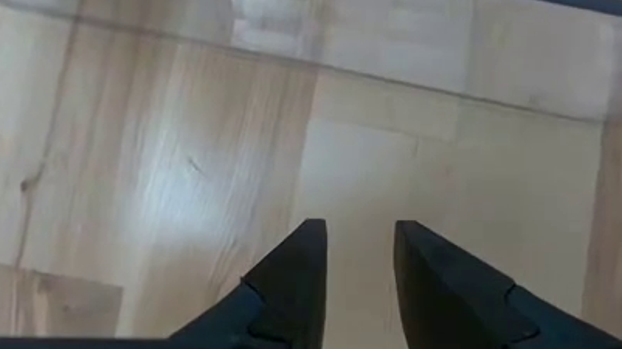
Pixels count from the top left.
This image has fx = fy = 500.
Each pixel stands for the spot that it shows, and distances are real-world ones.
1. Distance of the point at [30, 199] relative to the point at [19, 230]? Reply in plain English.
I get 1.0 cm.
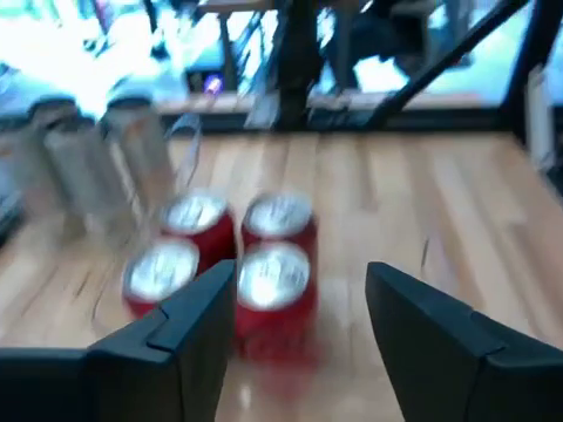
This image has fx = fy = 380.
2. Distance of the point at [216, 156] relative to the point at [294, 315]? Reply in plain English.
I get 44.1 cm.
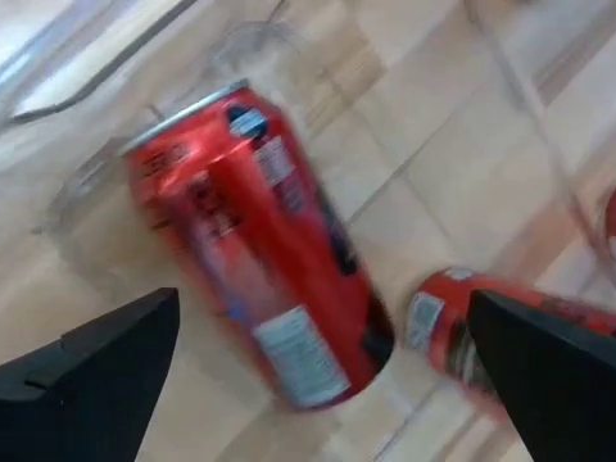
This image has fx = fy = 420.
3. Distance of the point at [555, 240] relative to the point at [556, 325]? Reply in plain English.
I get 24.2 cm.
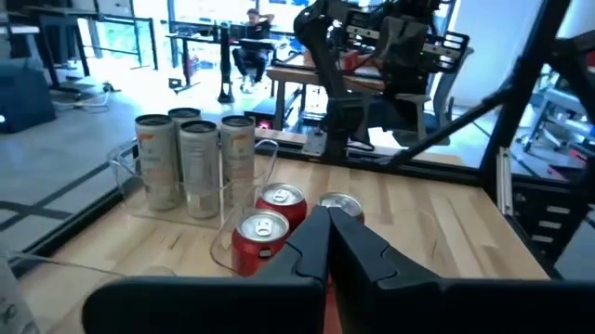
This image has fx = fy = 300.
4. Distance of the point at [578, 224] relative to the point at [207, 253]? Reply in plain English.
I get 83.6 cm.
